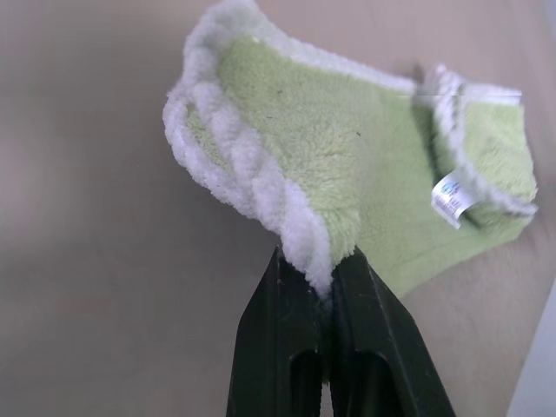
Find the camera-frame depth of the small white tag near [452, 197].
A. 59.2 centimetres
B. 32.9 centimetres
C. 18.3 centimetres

C.

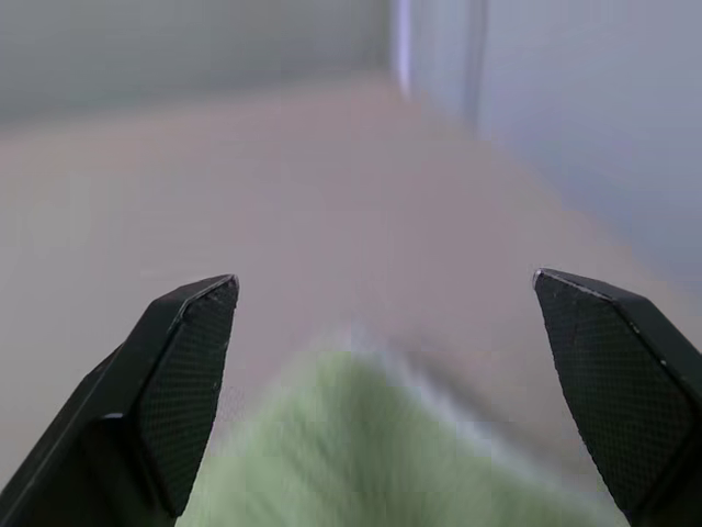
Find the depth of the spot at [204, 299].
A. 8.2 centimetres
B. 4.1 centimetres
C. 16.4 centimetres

A.

